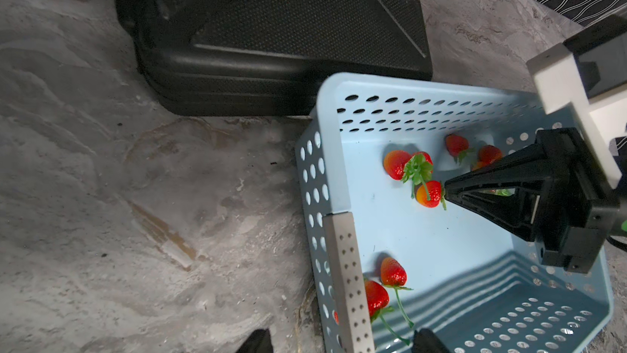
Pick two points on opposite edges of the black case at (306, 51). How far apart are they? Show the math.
True size ≈ 17.9 cm
Opposite edges: (135, 51), (428, 51)
Size in pixels = 428 - 135 = 293 px
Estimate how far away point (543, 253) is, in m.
0.216
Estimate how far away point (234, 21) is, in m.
0.123
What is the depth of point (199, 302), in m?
0.159
